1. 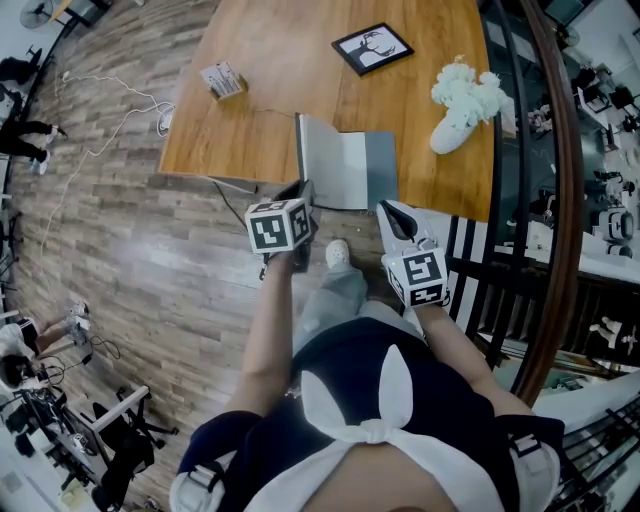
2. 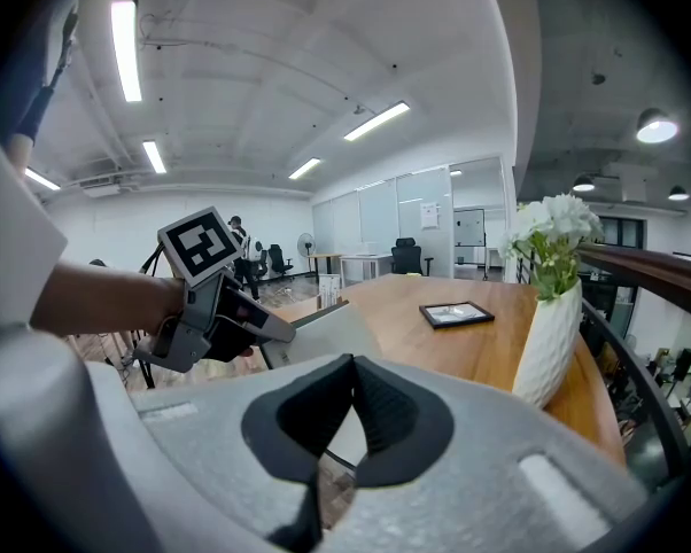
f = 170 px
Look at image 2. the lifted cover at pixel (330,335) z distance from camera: 0.9 ft
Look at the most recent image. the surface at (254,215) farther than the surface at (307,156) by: 2.7 ft
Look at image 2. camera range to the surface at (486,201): 9.1 ft
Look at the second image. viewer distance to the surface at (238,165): 12.9 ft
